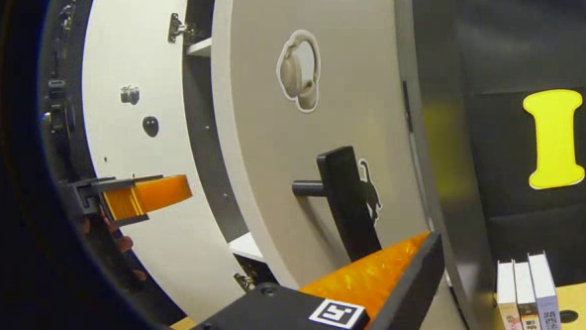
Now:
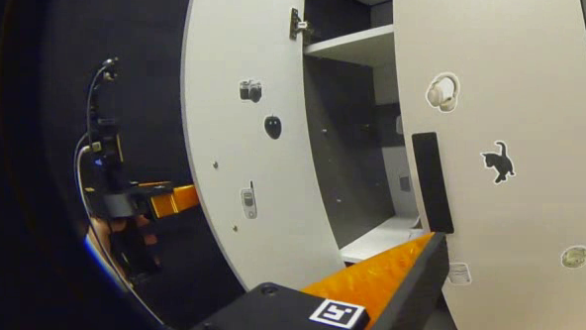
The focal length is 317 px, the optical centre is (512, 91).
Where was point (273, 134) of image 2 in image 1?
[151, 133]
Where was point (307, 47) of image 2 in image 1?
[187, 48]
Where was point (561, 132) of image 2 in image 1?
hidden
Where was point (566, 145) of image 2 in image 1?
hidden
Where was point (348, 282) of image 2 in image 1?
on the gripper
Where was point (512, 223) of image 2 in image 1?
hidden
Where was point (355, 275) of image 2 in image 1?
on the gripper
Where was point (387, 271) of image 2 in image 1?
on the gripper
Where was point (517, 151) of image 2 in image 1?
hidden
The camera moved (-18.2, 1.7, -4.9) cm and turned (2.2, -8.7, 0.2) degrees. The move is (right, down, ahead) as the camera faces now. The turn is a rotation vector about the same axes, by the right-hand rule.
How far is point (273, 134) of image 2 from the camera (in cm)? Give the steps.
In image 1: (151, 133)
Lens distortion: too large to triangulate
Depth by eye ≈ 38.6 cm
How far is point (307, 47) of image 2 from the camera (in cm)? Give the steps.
In image 1: (187, 48)
Lens distortion: too large to triangulate
Depth by eye ≈ 49.5 cm
